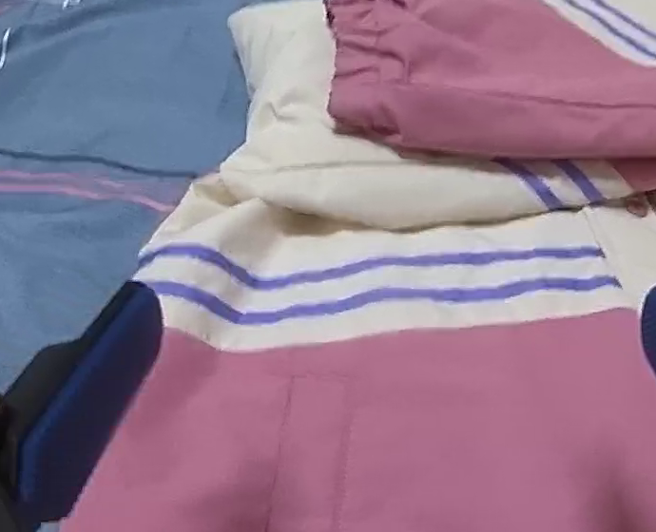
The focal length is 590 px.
1. Could you estimate how far the spot at (24, 217) is from the camera? Tell me briefly.
30.2 centimeters.
2. Could you estimate how far the spot at (274, 465) is from the camera? Tell me briefly.
20.2 centimeters from the camera.
3. The spot at (250, 473) and the spot at (461, 170): which is further from the camera? Tell me briefly.
It would be the spot at (461, 170).
